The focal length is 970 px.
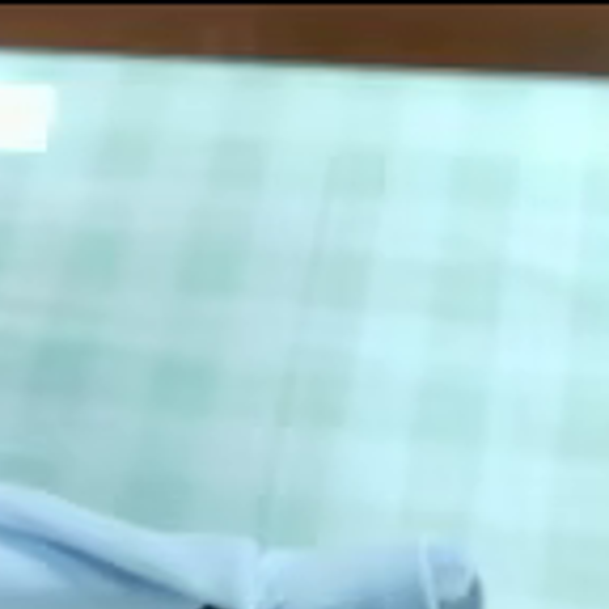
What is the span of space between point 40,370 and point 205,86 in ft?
0.727

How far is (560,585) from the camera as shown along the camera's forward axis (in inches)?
19.71

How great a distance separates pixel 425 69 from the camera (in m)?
0.652

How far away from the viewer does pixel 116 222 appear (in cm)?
63.1

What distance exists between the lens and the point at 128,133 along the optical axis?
659 mm

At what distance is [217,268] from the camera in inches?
23.96

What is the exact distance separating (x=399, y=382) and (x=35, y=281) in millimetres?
241

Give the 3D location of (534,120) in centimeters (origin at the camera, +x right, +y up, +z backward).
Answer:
(14.2, 11.3, -62.6)

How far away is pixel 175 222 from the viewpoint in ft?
2.055

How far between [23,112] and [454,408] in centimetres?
35.8

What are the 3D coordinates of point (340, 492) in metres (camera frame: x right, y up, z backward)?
(0.020, -0.105, -0.535)

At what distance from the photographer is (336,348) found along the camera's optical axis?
577 mm

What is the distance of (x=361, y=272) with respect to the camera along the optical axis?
0.597 meters

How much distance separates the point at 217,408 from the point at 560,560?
0.687ft

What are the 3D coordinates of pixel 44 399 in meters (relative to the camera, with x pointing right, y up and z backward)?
(-0.158, -0.057, -0.581)

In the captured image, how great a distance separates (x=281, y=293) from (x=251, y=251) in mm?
36

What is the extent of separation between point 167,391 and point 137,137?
0.600 ft

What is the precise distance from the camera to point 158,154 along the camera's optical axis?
0.649 metres
